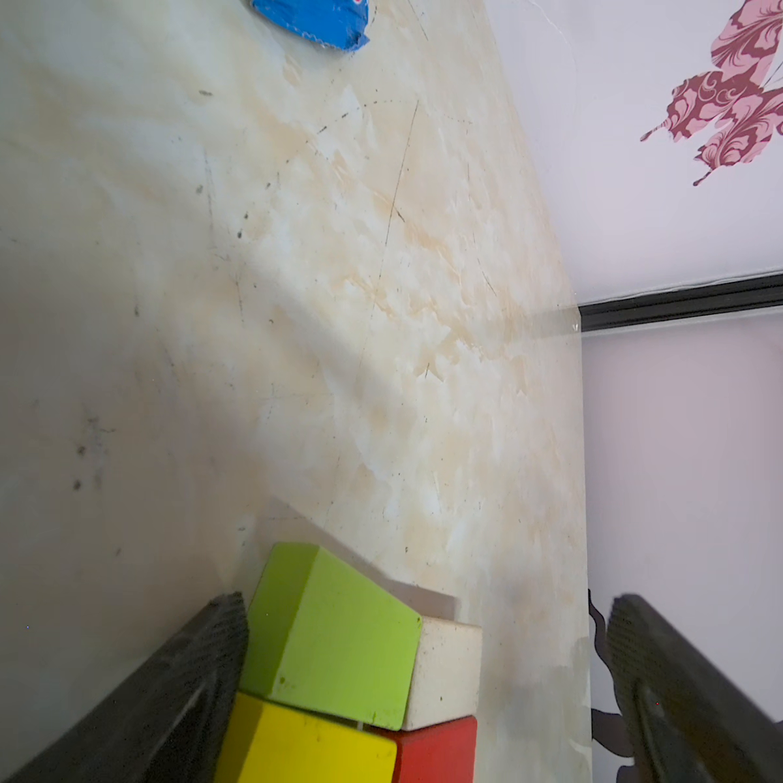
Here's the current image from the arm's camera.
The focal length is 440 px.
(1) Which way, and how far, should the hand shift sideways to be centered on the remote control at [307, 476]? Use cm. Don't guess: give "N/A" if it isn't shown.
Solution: N/A
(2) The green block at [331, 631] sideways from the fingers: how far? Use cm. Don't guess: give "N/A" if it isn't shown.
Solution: 2.0 centimeters to the left
